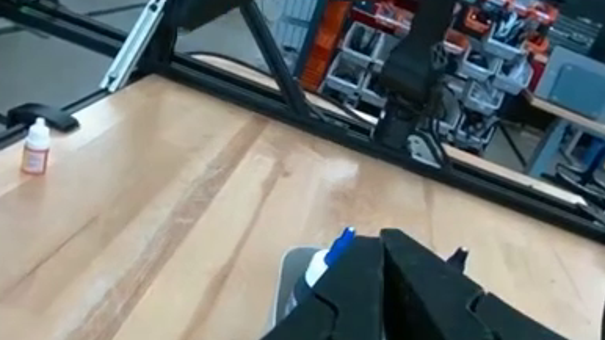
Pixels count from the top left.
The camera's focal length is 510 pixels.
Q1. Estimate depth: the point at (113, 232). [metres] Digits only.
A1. 0.414

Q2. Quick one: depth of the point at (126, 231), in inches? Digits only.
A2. 16.5

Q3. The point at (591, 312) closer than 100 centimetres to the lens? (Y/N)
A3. Y

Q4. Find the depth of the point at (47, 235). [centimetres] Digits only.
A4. 38.7

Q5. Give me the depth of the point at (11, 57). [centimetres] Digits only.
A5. 261.2

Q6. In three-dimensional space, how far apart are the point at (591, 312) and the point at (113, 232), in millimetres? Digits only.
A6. 497

